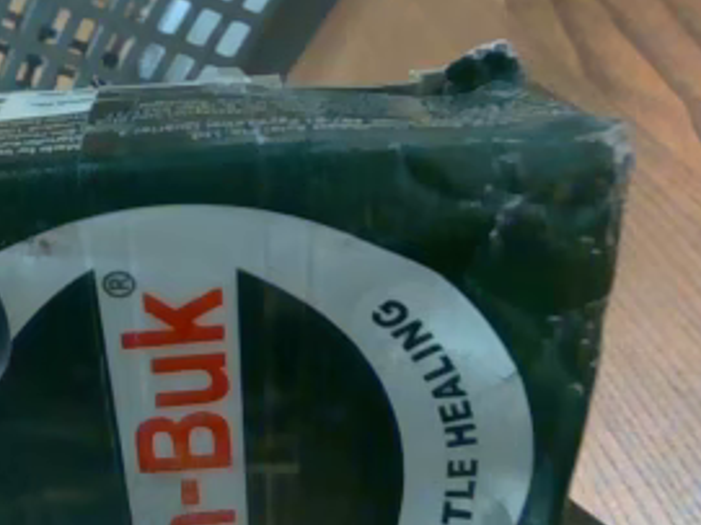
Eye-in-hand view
Estimate how far from the lens the point at (x=53, y=394) is. Give it in meters. Round it.
0.06
Depth to the Zam-Buk carton at (x=182, y=440), please. Give it in meters. Round it.
0.06
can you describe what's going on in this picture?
a dark green box with a pale ring design and some printed text fills most of the view, and its corner and edges look worn. behind it there's a wood-grain surface, with part of a grey plastic basket at the top left.
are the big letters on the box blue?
no, they're red
Checking: how far is the point at (x=334, y=438) from my camera right now? Give it in meters. Round it.
0.06
Which one is farther, camera-wise: the point at (x=353, y=76) or the point at (x=311, y=521)?
point at (x=353, y=76)
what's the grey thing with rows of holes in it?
a plastic basket
